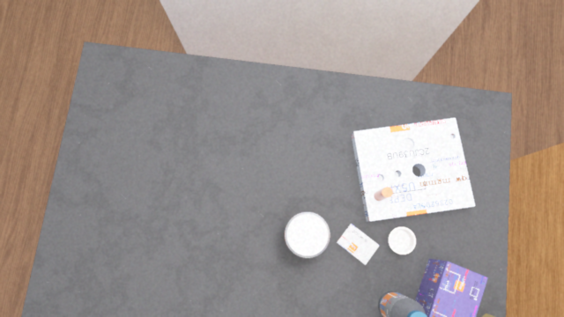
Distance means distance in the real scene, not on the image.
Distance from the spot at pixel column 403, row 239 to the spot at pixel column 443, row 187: 122 mm
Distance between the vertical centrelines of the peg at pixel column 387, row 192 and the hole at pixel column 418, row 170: 91 mm
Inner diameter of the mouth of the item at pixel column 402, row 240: 44 mm
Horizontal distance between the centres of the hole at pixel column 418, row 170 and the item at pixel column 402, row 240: 134 mm
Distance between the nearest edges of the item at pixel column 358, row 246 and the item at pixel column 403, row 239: 17 mm
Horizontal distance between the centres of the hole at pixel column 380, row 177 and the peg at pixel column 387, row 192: 34 mm
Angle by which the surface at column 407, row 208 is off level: 0 deg
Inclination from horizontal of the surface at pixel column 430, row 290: 90 deg
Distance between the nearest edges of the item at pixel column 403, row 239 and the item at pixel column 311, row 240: 118 mm
